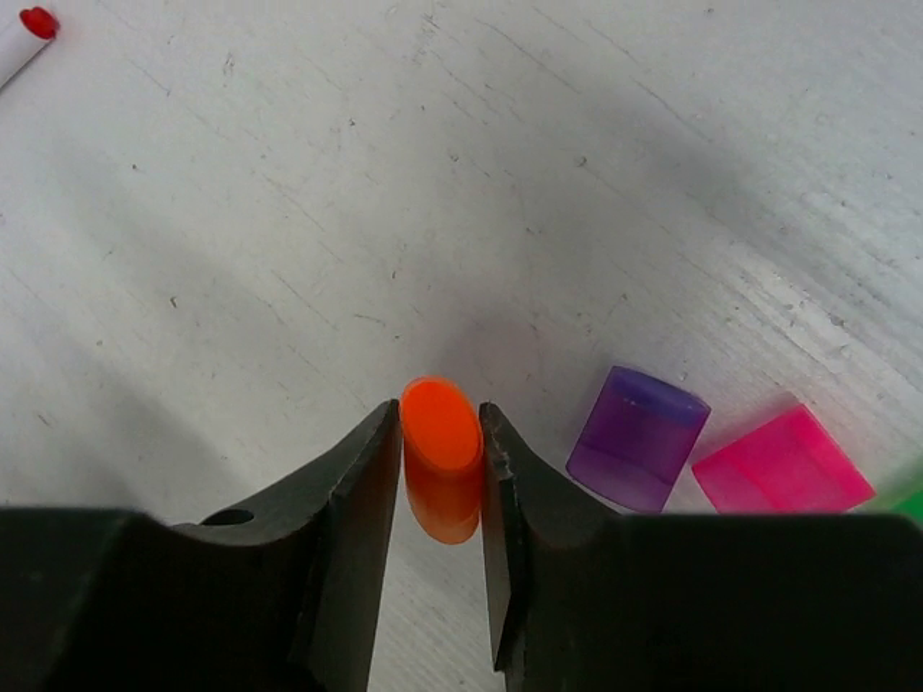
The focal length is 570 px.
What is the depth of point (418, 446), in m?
0.121
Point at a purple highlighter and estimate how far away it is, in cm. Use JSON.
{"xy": [642, 428], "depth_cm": 13.9}
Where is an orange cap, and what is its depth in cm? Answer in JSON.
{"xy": [443, 440], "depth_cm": 12.2}
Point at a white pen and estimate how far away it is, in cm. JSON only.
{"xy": [31, 32], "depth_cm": 18.9}
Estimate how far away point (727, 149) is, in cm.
13.2
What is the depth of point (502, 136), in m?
0.148
